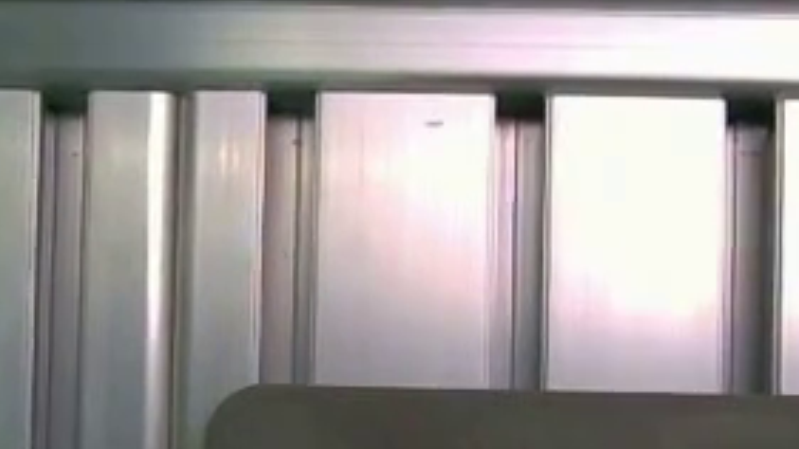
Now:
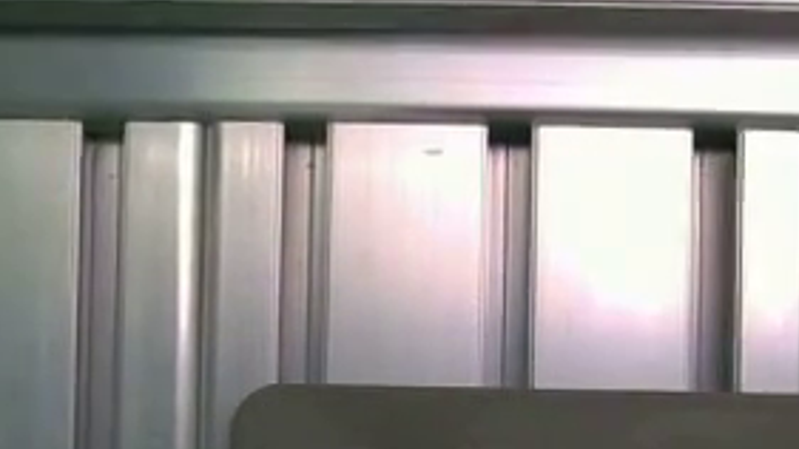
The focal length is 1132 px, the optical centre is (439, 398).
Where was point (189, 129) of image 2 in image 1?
[160, 99]
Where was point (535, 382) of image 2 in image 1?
[549, 383]
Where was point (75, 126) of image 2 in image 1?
[33, 96]
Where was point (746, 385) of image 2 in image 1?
[786, 386]
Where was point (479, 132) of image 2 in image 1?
[486, 102]
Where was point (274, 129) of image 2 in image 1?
[256, 99]
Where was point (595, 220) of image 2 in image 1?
[617, 201]
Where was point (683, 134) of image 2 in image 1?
[715, 105]
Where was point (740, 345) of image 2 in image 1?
[779, 341]
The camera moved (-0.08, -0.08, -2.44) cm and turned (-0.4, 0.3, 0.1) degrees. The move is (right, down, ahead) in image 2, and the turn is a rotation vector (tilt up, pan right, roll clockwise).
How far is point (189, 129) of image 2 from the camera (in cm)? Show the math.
In image 1: (160, 99)
Lens distortion: small
Corrected for the turn = (160, 99) rotated by (0.4, -0.3, -0.1) degrees = (153, 91)
Parallax in y = 91 − 129 = -38 px
Pixels from centre = 91 − 398 = -307 px
Depth = (focal length × move down − pixels from centre × move ahead) / parallax = (1132 × (-0.08) − (-307) × (-2.44)) / (-38) = (-90.56 − 749.08) / (-38) = -839.64 / (-38) = 22.1 cm
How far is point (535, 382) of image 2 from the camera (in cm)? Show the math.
In image 1: (549, 383)
Lens distortion: small
Corrected for the turn = (549, 383) rotated by (0.4, -0.3, -0.1) degrees = (543, 375)
Parallax in x = 543 − 535 = 8 px, too small to triangulate
Depth by eye ≈ 21.7 cm
